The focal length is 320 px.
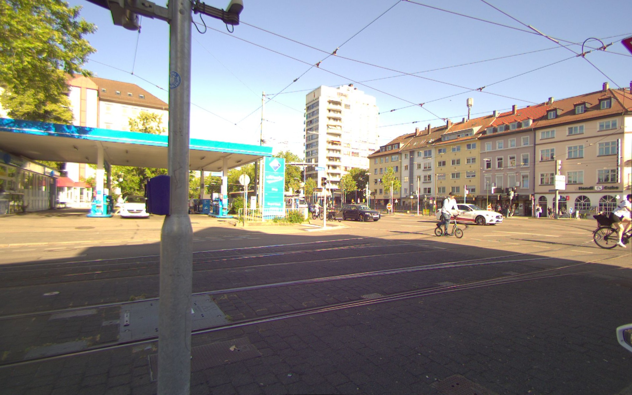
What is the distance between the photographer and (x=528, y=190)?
5535 cm

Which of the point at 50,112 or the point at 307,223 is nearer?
the point at 307,223

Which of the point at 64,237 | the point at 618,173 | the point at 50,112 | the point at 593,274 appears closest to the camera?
the point at 593,274

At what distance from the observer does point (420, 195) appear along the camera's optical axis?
73.8 meters

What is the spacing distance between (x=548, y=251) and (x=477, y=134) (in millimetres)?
60686

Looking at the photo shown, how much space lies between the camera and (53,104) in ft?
143

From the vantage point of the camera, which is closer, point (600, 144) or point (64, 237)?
point (64, 237)

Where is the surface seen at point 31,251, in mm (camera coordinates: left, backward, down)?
(7393, -8338, 1272)

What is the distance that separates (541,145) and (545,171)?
405 centimetres

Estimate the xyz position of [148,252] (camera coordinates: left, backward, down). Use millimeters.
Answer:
(4223, -8063, 1270)

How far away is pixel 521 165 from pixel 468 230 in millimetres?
50236

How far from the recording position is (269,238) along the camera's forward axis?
11.7 m

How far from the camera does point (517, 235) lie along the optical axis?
45.0ft

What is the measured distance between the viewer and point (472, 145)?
213ft

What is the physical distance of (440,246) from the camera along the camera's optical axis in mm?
9845

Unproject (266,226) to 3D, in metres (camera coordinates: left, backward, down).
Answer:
(2.74, -16.98, 1.34)

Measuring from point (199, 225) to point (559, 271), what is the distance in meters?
14.4

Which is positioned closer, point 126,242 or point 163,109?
point 163,109

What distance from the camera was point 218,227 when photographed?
618 inches

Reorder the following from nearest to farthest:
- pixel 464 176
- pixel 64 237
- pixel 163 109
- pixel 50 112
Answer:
pixel 163 109 → pixel 64 237 → pixel 50 112 → pixel 464 176

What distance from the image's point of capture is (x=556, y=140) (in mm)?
51775

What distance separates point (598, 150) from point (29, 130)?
210ft

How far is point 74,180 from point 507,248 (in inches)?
2107
